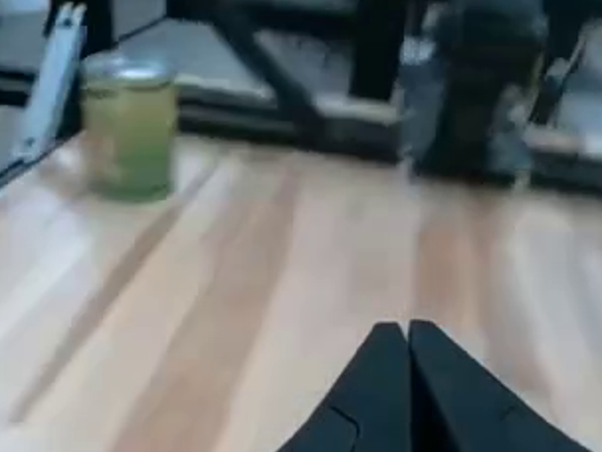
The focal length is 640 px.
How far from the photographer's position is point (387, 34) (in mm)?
977

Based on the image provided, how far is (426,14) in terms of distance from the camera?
3.117 feet

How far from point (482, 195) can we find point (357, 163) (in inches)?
4.81

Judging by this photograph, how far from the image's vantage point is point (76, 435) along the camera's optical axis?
30.5 cm

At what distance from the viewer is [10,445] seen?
0.976 ft

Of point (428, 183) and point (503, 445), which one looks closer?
point (503, 445)

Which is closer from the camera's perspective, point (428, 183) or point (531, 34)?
point (531, 34)

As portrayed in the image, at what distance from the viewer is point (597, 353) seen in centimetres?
39.2

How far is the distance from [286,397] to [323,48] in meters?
0.799

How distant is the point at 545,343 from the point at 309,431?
367 mm

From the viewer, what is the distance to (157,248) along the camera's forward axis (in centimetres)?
45.8

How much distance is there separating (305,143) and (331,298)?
0.793 feet

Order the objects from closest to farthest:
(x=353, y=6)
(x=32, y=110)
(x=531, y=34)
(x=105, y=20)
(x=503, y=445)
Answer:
(x=503, y=445) → (x=531, y=34) → (x=32, y=110) → (x=105, y=20) → (x=353, y=6)

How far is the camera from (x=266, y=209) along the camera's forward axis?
0.525 metres

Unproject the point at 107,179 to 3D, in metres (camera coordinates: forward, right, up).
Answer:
(0.500, -0.146, 0.035)

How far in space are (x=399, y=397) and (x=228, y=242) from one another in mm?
402

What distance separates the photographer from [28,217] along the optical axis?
0.482 meters

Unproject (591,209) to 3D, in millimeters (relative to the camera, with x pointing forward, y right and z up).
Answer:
(578, 266, 15)

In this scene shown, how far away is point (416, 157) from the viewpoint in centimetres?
60.4

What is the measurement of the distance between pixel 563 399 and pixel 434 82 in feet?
1.078

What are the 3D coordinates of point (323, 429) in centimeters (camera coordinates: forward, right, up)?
(6.7, 0.2, -2.1)

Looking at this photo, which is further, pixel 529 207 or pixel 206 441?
pixel 529 207

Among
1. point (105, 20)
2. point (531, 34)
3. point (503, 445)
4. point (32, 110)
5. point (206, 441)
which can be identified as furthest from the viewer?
point (105, 20)
